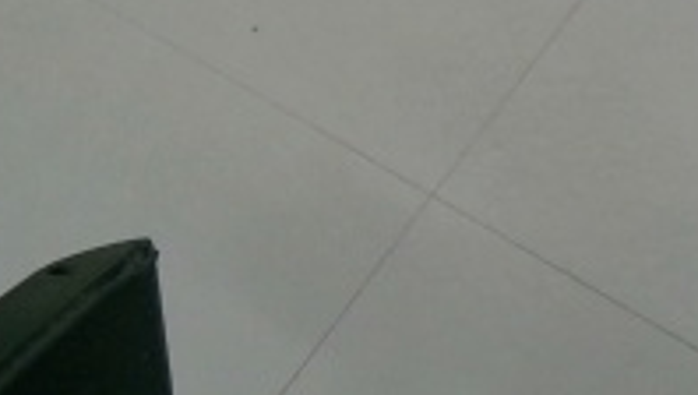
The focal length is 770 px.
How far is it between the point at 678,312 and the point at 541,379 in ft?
0.12

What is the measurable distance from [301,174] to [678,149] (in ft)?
0.32

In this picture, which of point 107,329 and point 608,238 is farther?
point 608,238

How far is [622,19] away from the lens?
0.20 meters

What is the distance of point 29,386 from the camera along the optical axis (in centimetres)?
6.8

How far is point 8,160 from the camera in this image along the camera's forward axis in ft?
0.76

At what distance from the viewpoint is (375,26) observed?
0.22 m

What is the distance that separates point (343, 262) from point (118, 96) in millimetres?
87

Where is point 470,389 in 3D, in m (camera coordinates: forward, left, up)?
(0.170, -0.028, -0.043)

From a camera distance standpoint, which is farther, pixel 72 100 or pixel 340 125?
pixel 72 100

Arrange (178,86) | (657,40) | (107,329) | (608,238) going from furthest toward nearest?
1. (178,86)
2. (657,40)
3. (608,238)
4. (107,329)

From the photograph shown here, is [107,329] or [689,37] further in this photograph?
[689,37]

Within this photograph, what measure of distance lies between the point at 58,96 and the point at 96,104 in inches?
0.51

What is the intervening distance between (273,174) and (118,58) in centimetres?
6.6

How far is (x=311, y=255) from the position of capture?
0.638ft

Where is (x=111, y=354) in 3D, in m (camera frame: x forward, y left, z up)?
(0.081, 0.024, -0.016)

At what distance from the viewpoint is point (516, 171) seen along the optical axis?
0.19 m

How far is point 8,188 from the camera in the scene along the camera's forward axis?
8.88 inches

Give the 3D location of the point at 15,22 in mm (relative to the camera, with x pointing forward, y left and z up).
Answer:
(254, 100, 53)

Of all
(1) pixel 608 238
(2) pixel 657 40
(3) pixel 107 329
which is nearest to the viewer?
(3) pixel 107 329

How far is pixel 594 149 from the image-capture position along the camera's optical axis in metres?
0.19

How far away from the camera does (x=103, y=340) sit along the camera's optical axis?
80mm
